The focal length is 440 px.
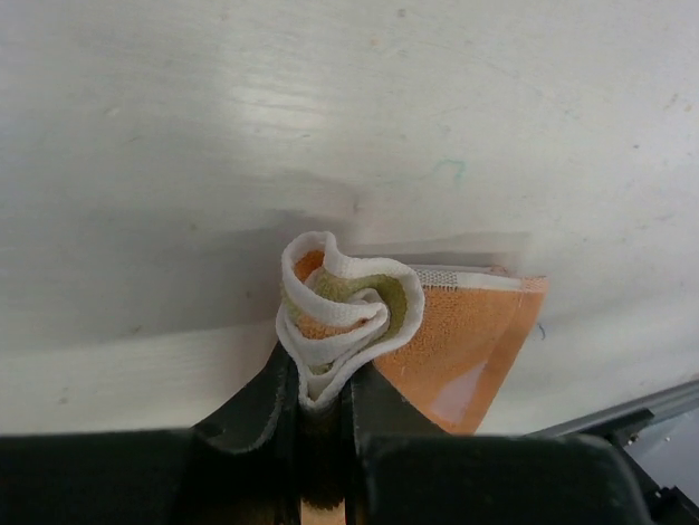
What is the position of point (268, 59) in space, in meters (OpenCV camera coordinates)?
(-0.019, -0.048, 0.104)

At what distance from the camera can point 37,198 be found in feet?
0.332

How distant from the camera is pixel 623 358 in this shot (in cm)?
35.0

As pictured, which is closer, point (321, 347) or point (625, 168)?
point (321, 347)

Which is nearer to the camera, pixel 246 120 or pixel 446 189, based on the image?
pixel 246 120

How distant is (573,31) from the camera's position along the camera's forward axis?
13.5 centimetres

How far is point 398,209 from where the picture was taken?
15.0 centimetres

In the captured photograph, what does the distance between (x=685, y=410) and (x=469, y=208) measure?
0.604 meters

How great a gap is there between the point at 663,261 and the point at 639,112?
13.9 cm

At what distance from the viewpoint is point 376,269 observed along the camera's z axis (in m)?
0.118

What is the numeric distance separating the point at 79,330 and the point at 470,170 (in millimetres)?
135

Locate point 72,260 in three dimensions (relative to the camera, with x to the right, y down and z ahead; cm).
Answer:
(-7.2, 0.0, 11.3)

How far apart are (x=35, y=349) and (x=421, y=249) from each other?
12.9 centimetres

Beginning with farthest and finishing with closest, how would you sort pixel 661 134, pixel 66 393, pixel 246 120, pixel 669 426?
pixel 669 426
pixel 661 134
pixel 66 393
pixel 246 120

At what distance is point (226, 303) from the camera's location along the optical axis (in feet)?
0.471

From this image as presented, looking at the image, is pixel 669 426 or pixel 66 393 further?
pixel 669 426

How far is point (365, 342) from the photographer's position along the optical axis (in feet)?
0.363

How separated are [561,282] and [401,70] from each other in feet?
0.523

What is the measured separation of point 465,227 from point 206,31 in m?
0.113

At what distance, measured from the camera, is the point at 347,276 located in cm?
11.5

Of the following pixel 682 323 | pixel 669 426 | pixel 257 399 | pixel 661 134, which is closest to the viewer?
pixel 257 399

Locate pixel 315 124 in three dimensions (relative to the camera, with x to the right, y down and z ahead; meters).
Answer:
(-0.009, -0.037, 0.119)

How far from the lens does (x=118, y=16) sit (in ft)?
0.286
